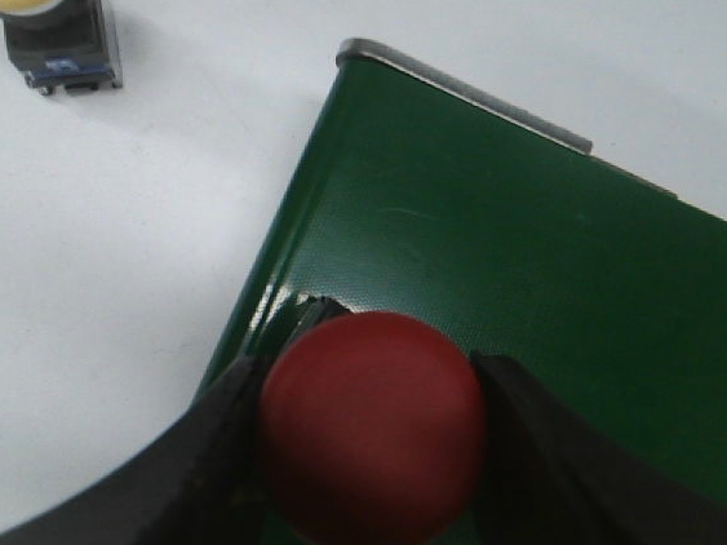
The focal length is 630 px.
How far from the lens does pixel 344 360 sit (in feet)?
0.348

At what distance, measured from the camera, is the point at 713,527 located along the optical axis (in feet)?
0.223

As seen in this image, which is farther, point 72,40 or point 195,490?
point 72,40

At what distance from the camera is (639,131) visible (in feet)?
0.897

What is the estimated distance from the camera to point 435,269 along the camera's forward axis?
0.181 meters

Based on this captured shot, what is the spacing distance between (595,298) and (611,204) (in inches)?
1.14

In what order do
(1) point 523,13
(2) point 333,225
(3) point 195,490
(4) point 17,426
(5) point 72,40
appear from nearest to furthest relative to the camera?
(3) point 195,490
(2) point 333,225
(5) point 72,40
(4) point 17,426
(1) point 523,13

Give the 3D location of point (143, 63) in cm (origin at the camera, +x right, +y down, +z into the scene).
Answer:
(-8.3, -7.9, 24.1)

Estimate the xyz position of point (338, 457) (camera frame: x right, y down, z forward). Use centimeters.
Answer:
(-0.4, 2.9, 10.1)

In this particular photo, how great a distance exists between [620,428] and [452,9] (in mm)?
177

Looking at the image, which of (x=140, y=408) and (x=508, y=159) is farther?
(x=140, y=408)

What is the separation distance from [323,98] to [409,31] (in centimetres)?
4.7

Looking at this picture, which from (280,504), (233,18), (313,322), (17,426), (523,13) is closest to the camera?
(280,504)

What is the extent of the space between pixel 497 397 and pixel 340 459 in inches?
1.13

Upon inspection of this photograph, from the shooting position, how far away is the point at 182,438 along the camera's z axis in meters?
0.089

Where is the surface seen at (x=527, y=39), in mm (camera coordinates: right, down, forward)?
(70, -99, 268)

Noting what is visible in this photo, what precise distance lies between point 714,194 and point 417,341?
0.226 metres

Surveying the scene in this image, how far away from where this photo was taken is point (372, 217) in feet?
0.588

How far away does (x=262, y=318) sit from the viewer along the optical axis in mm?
174

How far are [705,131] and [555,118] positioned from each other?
0.231ft

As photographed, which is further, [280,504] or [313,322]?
[313,322]

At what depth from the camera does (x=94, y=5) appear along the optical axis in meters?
0.201

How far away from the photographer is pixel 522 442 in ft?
0.313
